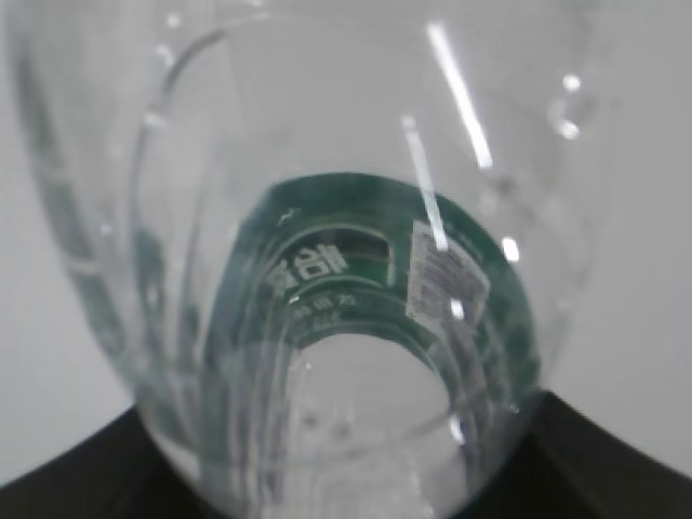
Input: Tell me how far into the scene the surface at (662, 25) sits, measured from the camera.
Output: It's roughly 32.3 centimetres from the lens.
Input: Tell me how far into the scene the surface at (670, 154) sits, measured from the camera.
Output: It's roughly 31.5 centimetres from the lens.
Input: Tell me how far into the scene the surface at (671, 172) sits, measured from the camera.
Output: It's roughly 31.4 centimetres from the lens.
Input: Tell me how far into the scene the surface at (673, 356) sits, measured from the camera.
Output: It's roughly 30.6 centimetres from the lens.
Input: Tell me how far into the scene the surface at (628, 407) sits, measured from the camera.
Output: It's roughly 30.7 centimetres from the lens.
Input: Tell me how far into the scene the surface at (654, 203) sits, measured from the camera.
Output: It's roughly 31.6 centimetres from the lens.
